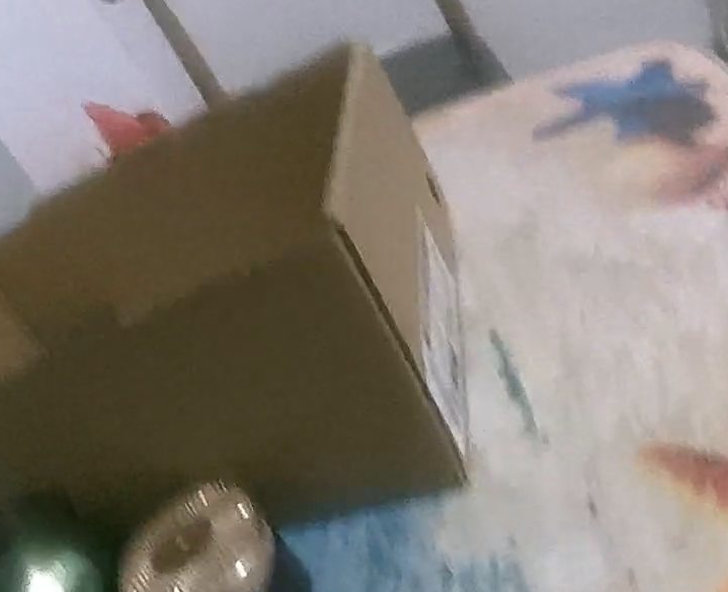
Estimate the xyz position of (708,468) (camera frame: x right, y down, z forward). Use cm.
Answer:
(11.6, 5.1, 22.9)

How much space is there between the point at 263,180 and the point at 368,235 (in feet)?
0.693

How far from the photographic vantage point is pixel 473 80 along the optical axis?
73.7 centimetres

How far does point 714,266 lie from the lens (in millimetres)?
306

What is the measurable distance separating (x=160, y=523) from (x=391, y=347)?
0.345ft

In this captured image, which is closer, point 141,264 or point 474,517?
point 474,517

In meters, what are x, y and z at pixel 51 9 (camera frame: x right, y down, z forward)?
(-0.642, -0.658, 1.479)

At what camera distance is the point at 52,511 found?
11.26 inches

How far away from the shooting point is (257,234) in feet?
1.477

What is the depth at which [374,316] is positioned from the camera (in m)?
0.225

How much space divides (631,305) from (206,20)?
156.7cm

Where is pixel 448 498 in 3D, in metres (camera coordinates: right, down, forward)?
(0.032, 0.072, 0.268)

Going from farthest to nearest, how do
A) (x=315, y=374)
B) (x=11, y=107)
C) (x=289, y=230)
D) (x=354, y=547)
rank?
(x=11, y=107), (x=289, y=230), (x=354, y=547), (x=315, y=374)

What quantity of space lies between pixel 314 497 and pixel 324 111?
22.1cm

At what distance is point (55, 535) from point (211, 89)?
33.37 inches

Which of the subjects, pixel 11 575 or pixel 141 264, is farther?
pixel 141 264

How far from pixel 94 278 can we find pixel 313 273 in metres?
0.301

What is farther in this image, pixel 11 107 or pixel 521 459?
pixel 11 107

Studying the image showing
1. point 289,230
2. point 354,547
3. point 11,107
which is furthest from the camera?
point 11,107

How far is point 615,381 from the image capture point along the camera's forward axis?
278 mm

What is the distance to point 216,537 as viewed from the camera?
0.773 feet

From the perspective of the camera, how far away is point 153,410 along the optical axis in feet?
0.820

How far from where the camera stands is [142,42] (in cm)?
167.6
